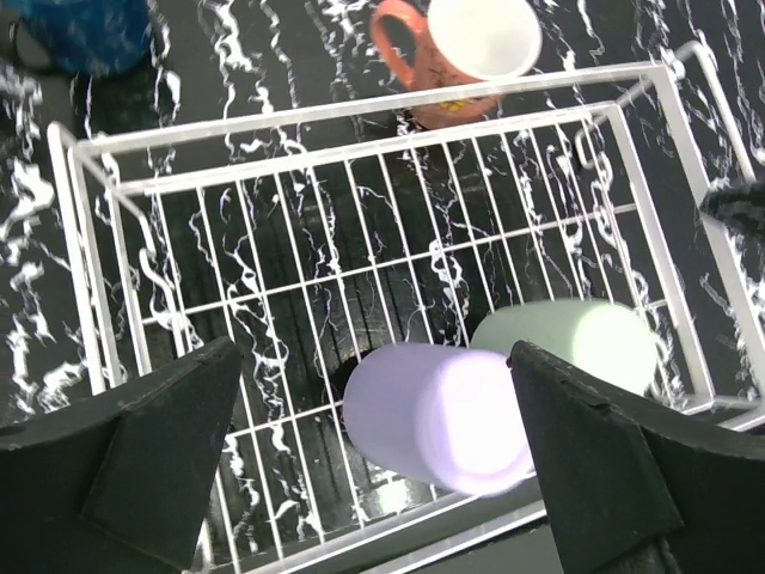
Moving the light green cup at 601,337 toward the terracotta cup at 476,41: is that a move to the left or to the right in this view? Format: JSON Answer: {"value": "left"}
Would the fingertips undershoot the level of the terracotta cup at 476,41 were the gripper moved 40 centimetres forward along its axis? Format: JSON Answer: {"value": false}
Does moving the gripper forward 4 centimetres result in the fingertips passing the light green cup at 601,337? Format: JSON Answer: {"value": false}
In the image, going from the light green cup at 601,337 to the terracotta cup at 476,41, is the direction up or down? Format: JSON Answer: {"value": "up"}
